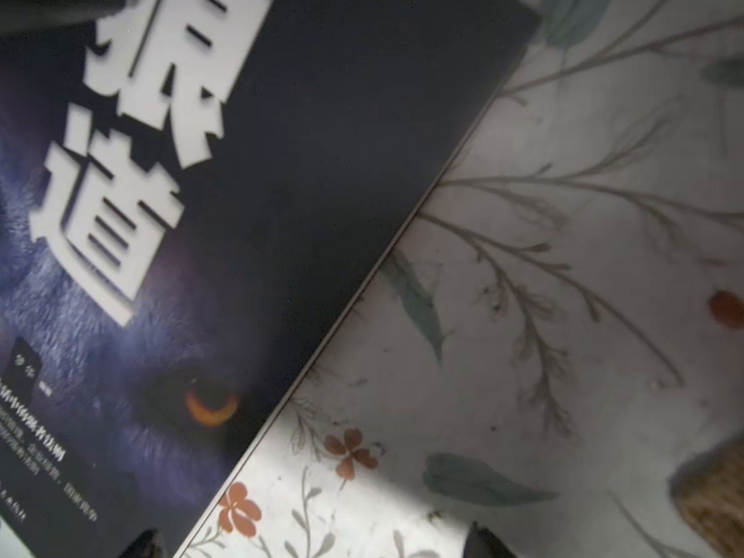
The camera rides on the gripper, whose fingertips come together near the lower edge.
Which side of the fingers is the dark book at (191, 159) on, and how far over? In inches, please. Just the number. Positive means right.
-1.4

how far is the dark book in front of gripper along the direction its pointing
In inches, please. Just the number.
2.1

